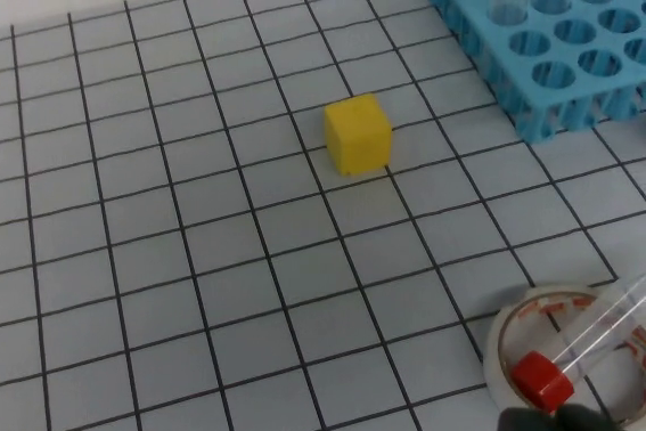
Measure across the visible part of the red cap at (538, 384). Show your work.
Physical size ≈ 2.3 cm
Edges: (526, 397), (556, 367)
Apparent size = √((556 − 526)² + (397 − 367)²) = 42 px
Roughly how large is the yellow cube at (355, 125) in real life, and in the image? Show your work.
Physical size ≈ 4.9 cm
Edges: (348, 100), (368, 170)
Apparent size = √((368 − 348)² + (170 − 100)²) = 73 px
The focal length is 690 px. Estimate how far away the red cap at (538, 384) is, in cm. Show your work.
Distance from the camera = focal length × physical size / apparent size = 690 × 2.3 / 42 = 37.8 cm
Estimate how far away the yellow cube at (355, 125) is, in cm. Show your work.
Distance from the camera = focal length × physical size / apparent size = 690 × 4.9 / 73 = 46.3 cm
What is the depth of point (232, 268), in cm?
44.5
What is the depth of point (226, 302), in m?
0.430
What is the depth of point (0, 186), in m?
0.498
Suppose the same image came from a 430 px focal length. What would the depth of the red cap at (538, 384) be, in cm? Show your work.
Distance from the camera = focal length × physical size / apparent size = 430 × 2.3 / 42 = 23.5 cm
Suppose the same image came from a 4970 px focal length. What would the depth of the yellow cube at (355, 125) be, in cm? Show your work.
Distance from the camera = focal length × physical size / apparent size = 4970 × 4.9 / 73 = 333.6 cm
